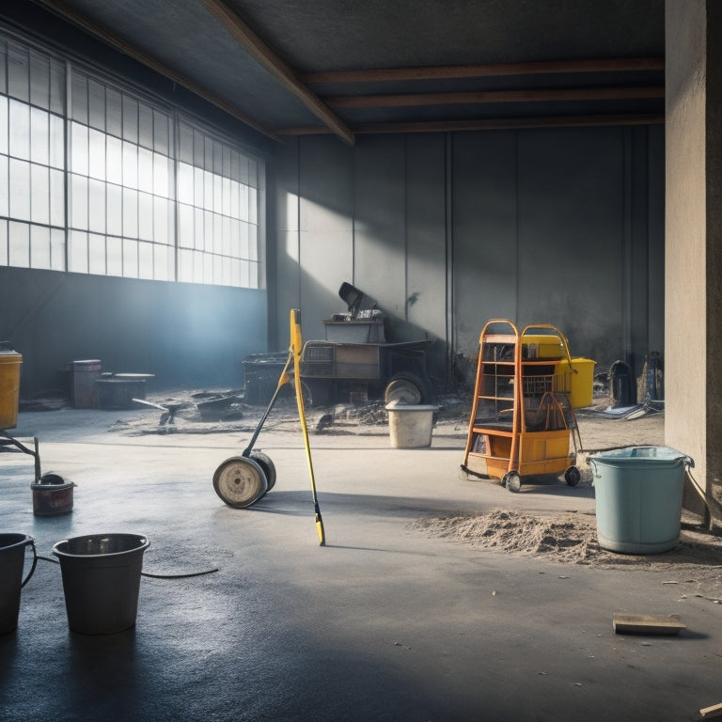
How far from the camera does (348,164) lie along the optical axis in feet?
53.8

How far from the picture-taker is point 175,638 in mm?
3486

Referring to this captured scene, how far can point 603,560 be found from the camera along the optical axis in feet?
15.2

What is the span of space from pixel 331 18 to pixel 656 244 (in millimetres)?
7874

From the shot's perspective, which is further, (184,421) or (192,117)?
(192,117)

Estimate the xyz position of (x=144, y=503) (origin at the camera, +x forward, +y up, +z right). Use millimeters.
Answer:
(6184, -1131, -1721)

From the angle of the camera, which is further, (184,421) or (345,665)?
(184,421)

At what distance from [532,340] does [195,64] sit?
28.5 ft

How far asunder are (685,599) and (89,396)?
36.4 feet

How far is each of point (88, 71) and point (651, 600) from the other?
38.7 ft

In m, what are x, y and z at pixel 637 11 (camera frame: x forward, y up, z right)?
(10.38, 4.66, 3.69)

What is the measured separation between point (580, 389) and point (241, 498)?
321 centimetres

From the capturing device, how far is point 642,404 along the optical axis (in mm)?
12844

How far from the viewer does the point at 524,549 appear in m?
4.88

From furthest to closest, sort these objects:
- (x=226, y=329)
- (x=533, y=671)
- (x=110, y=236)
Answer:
(x=226, y=329) > (x=110, y=236) > (x=533, y=671)

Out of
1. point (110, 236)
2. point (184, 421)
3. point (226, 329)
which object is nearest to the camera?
point (184, 421)

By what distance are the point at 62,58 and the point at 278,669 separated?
37.1ft

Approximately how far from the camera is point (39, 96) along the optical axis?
12.4 m

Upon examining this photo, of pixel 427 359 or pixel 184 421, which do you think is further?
pixel 427 359

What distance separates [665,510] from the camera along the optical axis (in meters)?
4.66

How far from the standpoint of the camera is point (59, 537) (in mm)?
5195

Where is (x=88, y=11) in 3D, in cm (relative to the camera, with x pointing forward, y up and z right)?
(1082, 485, -378)

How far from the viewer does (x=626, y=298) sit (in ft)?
49.6
